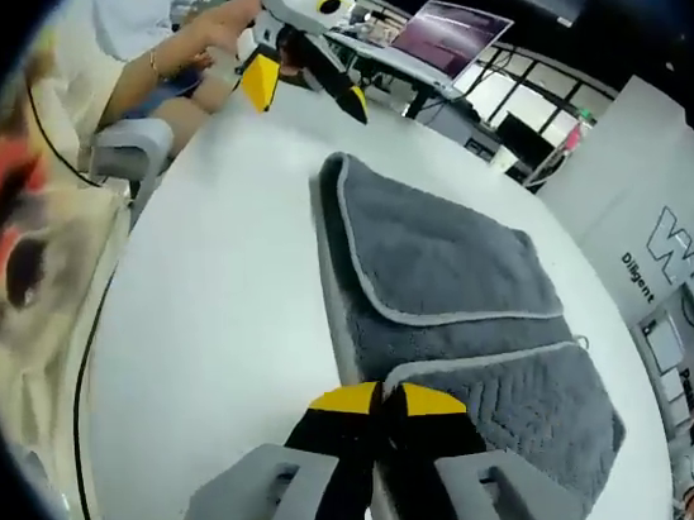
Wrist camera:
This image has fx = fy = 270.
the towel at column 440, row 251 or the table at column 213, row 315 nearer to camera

The table sits closer.

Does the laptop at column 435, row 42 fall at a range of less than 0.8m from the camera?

yes

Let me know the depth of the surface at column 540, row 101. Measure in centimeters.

267.2cm or so.

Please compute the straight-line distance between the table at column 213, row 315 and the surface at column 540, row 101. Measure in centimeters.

Roughly 451.7cm.

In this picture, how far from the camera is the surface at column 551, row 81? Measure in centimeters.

The surface at column 551, row 81 sits about 242.7cm away.

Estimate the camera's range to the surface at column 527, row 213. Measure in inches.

Approximately 22.4in.

